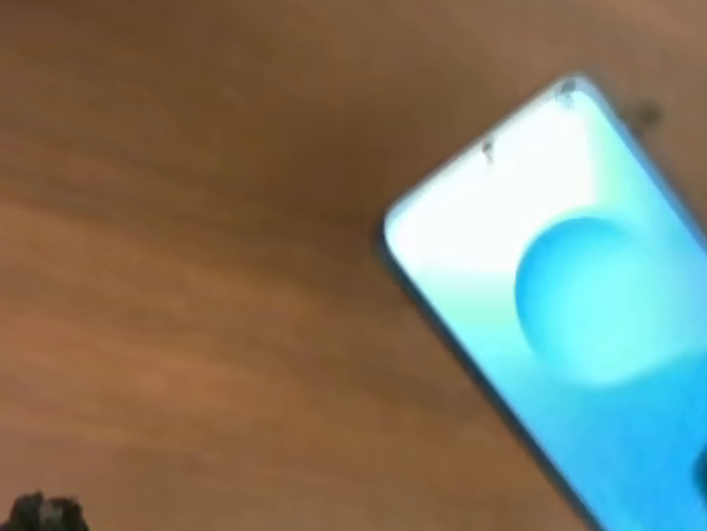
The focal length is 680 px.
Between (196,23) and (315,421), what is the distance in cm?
23.1

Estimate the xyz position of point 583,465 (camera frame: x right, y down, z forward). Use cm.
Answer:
(5.7, 5.0, 16.2)

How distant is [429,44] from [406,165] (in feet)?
0.30

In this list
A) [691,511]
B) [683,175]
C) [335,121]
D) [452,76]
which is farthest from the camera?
[683,175]

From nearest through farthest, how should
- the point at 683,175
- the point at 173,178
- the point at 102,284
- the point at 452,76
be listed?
the point at 102,284 → the point at 173,178 → the point at 452,76 → the point at 683,175

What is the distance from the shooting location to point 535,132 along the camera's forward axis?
17.6 cm

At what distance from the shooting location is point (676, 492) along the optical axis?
0.537ft

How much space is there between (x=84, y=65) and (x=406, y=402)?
0.25m

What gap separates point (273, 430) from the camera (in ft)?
1.13

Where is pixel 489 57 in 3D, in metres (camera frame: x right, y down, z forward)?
(0.093, -0.141, 0.457)

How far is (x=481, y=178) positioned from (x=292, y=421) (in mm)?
214

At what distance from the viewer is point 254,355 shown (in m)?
0.35

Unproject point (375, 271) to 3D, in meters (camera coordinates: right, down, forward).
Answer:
(0.013, 0.004, 0.386)

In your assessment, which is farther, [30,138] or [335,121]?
[335,121]

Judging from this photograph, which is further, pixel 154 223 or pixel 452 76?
pixel 452 76

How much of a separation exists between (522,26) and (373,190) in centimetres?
18.1

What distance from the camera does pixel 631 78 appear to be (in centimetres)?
49.5

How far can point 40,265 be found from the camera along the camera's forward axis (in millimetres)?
334

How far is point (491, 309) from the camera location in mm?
166

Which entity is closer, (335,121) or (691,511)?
(691,511)

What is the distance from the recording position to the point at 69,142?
35.5 centimetres

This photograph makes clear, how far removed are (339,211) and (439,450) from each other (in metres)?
0.15

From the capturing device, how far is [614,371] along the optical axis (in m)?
0.17
